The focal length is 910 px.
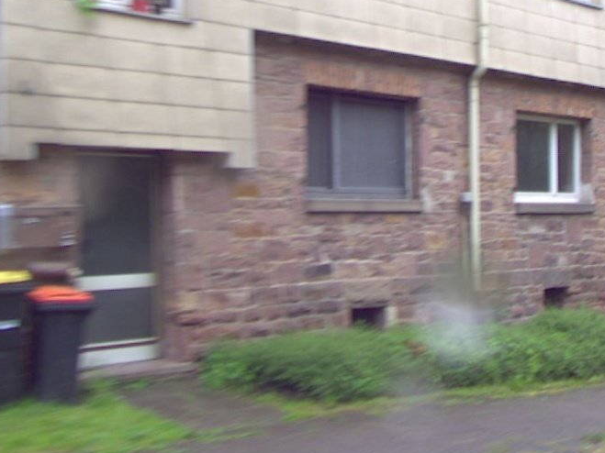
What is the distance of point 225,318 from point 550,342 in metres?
3.61

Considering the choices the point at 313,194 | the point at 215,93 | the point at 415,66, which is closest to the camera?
the point at 215,93

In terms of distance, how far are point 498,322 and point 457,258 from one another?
3.07 feet

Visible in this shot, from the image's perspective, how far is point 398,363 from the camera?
8.46m

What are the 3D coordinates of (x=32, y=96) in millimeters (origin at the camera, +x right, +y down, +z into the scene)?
(-2226, -1030, 7664)

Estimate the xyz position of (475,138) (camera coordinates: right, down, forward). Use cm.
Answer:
(215, -104, 1129)

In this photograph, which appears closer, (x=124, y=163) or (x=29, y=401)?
(x=29, y=401)

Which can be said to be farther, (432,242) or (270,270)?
(432,242)

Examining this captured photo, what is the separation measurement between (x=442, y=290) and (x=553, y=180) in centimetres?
295

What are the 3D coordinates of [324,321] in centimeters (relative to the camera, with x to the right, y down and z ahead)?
(24, 99, 981)

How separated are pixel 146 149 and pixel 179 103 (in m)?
0.58

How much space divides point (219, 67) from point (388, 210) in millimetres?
2769

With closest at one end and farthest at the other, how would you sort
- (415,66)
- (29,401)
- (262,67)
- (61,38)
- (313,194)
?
(29,401) < (61,38) < (262,67) < (313,194) < (415,66)

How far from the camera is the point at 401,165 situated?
11.0 metres

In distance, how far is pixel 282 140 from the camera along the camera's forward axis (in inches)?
375

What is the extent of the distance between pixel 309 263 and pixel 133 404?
2887 mm

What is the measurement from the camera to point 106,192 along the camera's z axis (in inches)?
381

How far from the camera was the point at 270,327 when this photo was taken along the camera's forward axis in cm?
933

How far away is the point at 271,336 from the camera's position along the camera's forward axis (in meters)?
9.23

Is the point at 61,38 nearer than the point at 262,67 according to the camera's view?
Yes

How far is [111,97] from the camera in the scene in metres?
8.09

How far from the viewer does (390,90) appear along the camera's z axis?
413 inches

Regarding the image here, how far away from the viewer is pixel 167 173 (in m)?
8.89
